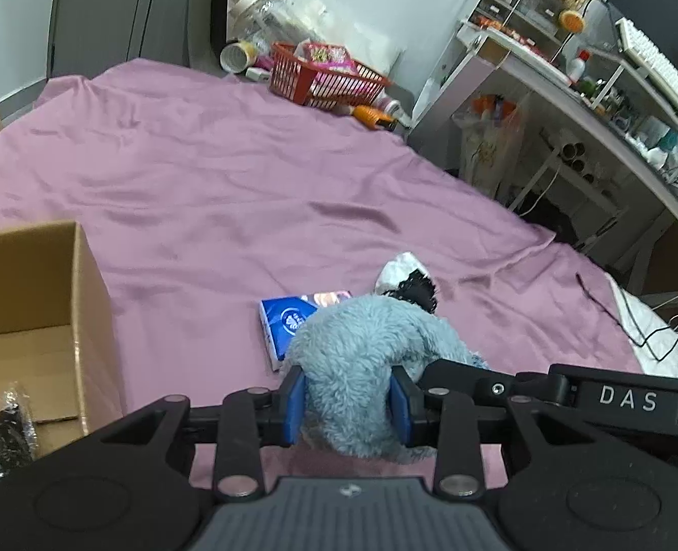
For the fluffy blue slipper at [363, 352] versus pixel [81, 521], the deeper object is the fluffy blue slipper at [363, 352].
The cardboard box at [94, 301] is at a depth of 17.5 centimetres.
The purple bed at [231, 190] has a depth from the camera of 35.9 centimetres.
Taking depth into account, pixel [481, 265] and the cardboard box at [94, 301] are 36.3 centimetres apart.
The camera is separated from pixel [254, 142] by 42.7 centimetres.
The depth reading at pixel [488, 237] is 47.5 centimetres.
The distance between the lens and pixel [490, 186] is 87.3 centimetres.
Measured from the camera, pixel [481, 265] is 39.5 centimetres away.
